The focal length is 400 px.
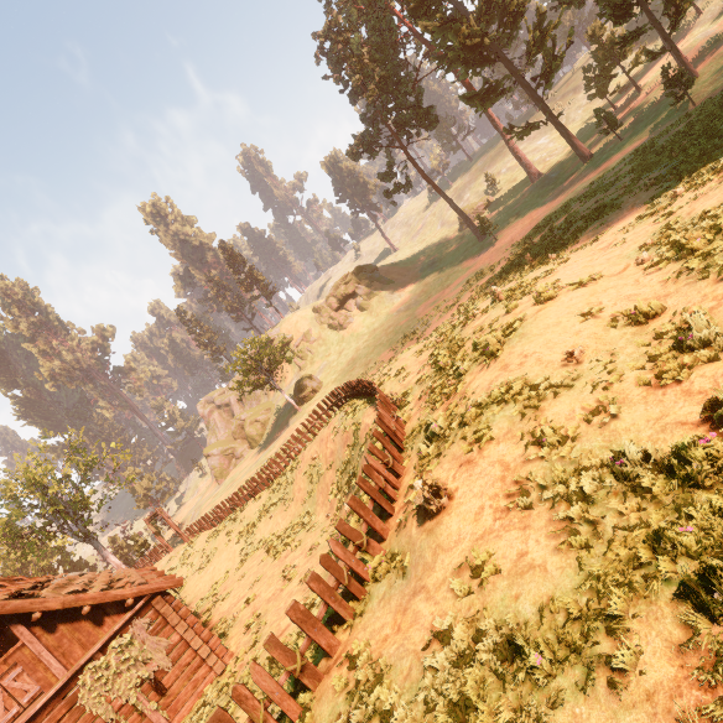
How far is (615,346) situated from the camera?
8.33 meters

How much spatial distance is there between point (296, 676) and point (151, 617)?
923 cm

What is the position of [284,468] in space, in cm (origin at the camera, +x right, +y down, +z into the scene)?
(-527, 732, 2726)

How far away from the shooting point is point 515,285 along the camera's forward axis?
53.7 ft

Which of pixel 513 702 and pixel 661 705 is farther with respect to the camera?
pixel 513 702

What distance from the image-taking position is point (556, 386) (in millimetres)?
8173

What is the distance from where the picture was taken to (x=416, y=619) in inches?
250

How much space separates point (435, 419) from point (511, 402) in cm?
294

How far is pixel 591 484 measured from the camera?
5.78 metres

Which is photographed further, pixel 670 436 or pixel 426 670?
pixel 670 436

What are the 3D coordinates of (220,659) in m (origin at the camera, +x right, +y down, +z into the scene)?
(-4.84, 10.28, 13.88)

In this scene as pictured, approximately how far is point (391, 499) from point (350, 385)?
1110 centimetres

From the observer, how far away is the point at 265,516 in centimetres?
2527

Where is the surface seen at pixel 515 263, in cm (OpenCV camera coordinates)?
(1076, -686, 2739)

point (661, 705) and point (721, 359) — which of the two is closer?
point (661, 705)

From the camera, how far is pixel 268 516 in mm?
25190

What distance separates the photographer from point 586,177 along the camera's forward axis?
35186mm

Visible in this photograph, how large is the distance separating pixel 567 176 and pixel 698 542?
46631mm

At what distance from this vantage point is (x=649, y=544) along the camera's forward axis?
4.73 meters

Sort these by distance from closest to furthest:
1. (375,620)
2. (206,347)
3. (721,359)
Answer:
1. (721,359)
2. (375,620)
3. (206,347)

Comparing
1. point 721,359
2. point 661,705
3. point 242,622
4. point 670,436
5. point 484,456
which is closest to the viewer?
point 661,705

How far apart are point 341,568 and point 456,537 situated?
2.56 meters

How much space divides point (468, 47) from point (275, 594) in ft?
145
